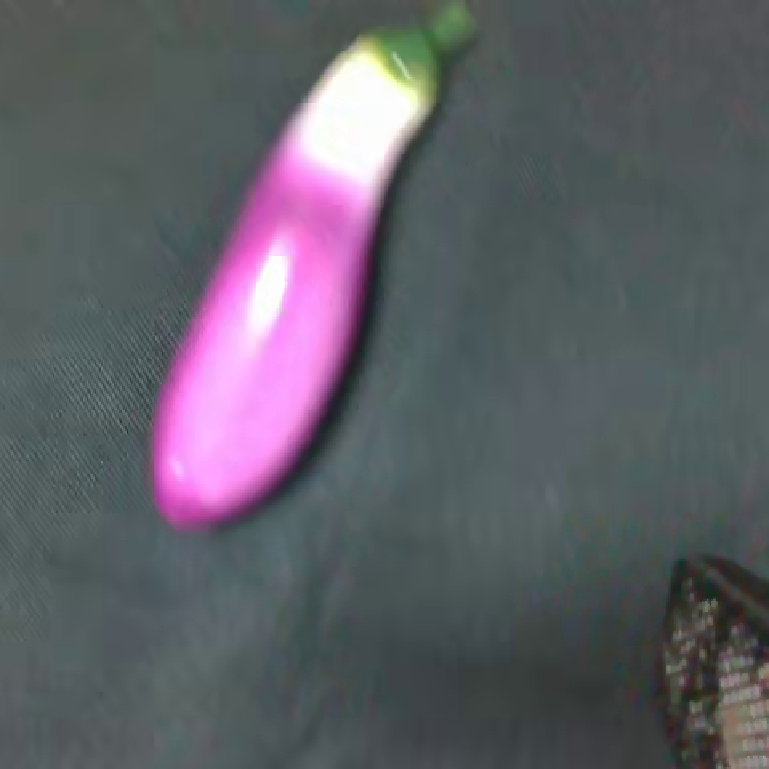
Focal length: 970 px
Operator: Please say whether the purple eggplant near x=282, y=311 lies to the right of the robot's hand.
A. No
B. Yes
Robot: B. Yes
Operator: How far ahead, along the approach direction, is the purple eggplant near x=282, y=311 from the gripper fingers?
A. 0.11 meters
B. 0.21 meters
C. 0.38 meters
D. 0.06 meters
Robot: B. 0.21 meters
